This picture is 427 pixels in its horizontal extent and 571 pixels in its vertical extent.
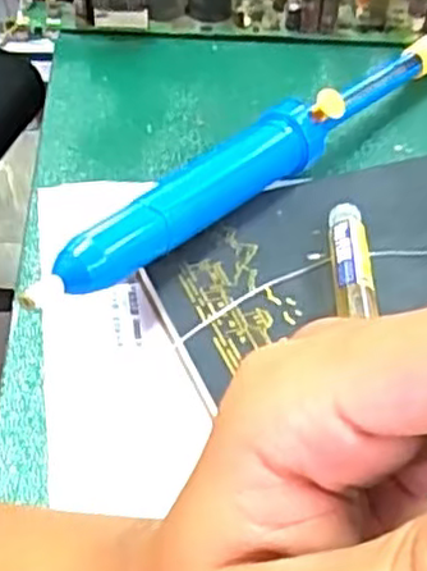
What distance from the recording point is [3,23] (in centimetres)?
168.4

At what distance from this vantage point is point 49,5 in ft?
1.834

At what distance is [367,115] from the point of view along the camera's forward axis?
0.502 metres

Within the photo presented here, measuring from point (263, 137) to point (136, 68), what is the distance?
0.140m

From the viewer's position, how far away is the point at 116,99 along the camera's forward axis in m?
0.491

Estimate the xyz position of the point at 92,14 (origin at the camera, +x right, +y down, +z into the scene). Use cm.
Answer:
(-7.5, -16.8, 54.3)

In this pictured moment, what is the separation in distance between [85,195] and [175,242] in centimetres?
7.9

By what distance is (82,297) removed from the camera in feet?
1.124

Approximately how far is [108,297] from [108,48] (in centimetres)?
24.1

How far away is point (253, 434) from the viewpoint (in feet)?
0.473

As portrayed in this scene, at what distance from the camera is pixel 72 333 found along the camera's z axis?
1.124ft

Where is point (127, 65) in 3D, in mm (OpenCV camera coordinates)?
(-52, -132, 525)

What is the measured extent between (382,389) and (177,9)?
47.4 cm

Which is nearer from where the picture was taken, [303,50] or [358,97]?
[358,97]

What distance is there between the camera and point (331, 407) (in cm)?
13.7

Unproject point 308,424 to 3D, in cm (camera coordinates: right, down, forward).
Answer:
(1.6, 2.3, 13.9)

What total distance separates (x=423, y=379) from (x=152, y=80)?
16.10 inches

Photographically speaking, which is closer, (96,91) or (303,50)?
(96,91)

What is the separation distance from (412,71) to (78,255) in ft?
0.908

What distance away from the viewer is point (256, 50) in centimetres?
55.9

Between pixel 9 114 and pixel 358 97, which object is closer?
pixel 358 97

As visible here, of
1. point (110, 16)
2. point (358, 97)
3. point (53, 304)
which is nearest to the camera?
point (53, 304)

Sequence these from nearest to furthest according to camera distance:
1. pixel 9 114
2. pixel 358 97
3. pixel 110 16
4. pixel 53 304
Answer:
pixel 53 304 → pixel 358 97 → pixel 110 16 → pixel 9 114
